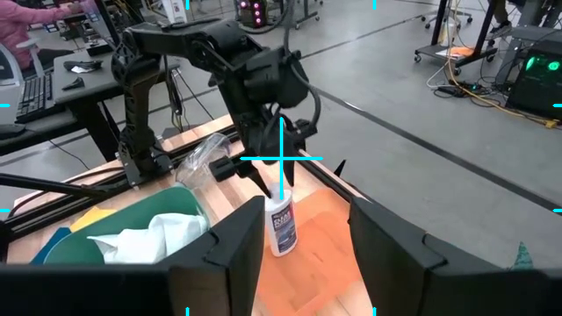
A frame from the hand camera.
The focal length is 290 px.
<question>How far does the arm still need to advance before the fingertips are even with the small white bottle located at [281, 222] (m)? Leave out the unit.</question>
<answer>0.353</answer>
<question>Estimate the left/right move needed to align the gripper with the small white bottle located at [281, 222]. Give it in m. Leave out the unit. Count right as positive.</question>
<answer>-0.010</answer>
